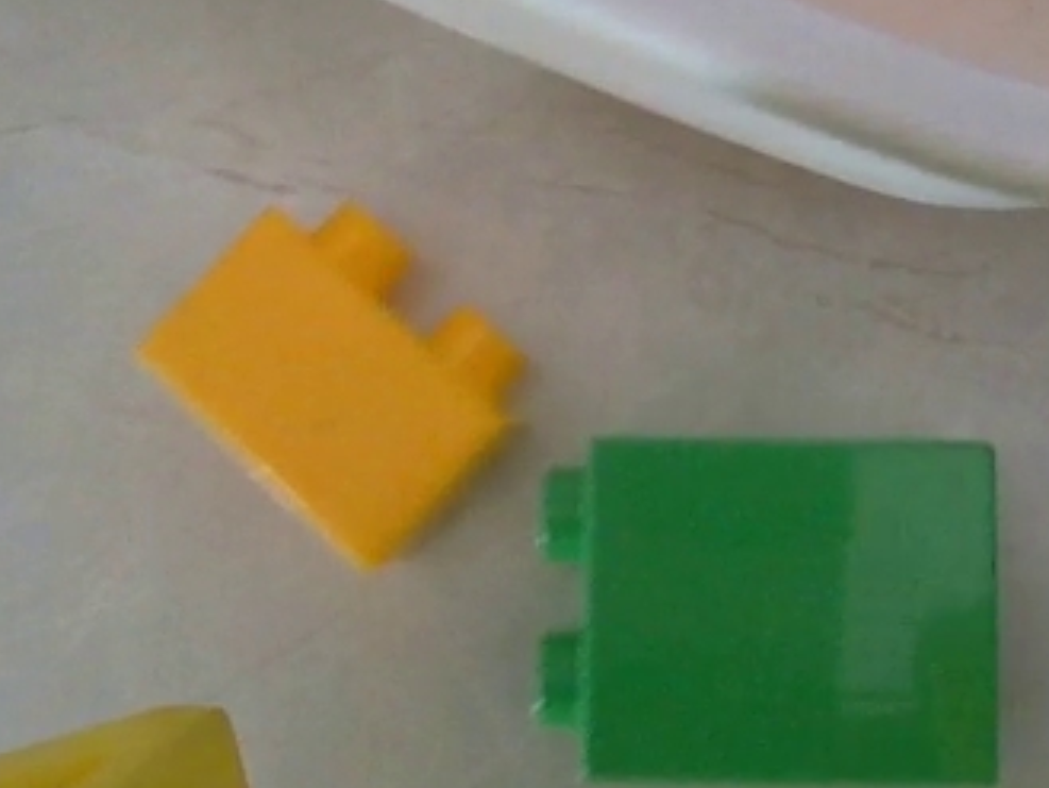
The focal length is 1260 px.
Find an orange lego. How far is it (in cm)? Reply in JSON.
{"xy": [365, 419], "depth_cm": 11.8}
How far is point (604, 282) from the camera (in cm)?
13.4
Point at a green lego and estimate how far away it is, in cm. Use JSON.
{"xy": [792, 594], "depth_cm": 11.5}
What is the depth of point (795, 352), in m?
0.133
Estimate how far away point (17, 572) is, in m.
0.131
